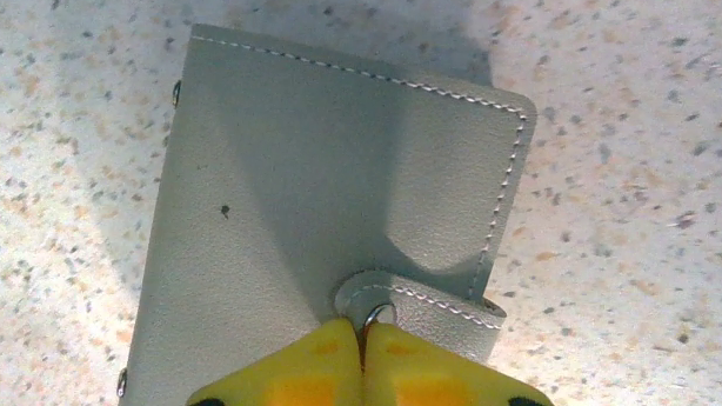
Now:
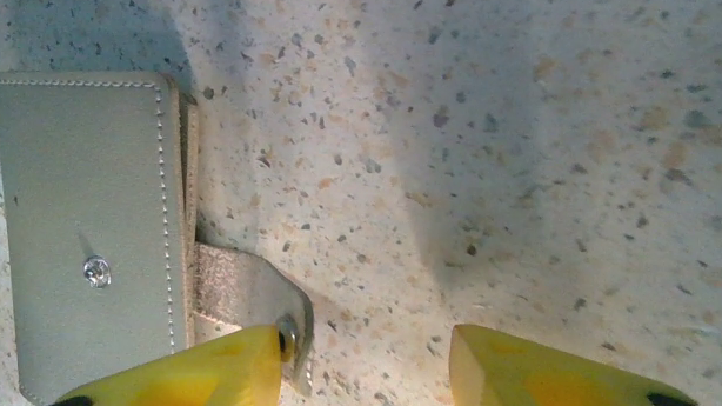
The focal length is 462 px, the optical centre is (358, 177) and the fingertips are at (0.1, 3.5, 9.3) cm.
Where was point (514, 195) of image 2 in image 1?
out of view
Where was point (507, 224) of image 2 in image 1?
out of view
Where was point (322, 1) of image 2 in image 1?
[591, 85]
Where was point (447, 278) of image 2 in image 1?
[652, 359]
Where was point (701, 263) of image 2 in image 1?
out of view
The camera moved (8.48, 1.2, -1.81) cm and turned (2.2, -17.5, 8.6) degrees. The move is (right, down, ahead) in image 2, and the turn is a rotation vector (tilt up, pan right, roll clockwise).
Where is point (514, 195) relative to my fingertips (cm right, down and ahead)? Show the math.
Match in image 1: out of view, so can't triangulate
Estimated depth ~ 8.9 cm
Right of the camera = (x - centre x) * depth / focal length = (514 - 358) * 8.9 / 462 = 3.0 cm
Down from the camera = (y - centre y) * depth / focal length = (195 - 177) * 8.9 / 462 = 0.3 cm
Offset = (right, down, depth) - fingertips = (3.0, 0.3, 8.9) - (0.1, 3.5, 9.3) = (2.9, -3.2, -0.4) cm
Is that point where the fingertips would close? no
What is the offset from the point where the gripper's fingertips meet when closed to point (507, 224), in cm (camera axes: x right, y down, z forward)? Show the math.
Match in image 1: out of view, so can't triangulate
Estimated depth ~ 9.0 cm
Right of the camera = (x - centre x) * depth / focal length = (507 - 358) * 9.0 / 462 = 2.9 cm
Down from the camera = (y - centre y) * depth / focal length = (224 - 177) * 9.0 / 462 = 0.9 cm
Offset = (right, down, depth) - fingertips = (2.9, 0.9, 9.0) - (0.1, 3.5, 9.3) = (2.8, -2.6, -0.3) cm
Is that point where the fingertips would close? no
